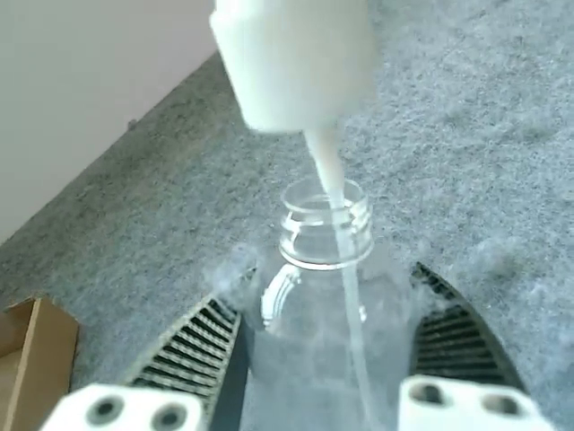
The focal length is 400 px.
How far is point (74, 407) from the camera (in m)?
0.07
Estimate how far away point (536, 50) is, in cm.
32.1
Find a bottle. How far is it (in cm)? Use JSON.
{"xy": [316, 355], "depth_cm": 9.7}
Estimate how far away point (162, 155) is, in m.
0.42
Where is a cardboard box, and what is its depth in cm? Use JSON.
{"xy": [39, 334], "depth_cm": 26.5}
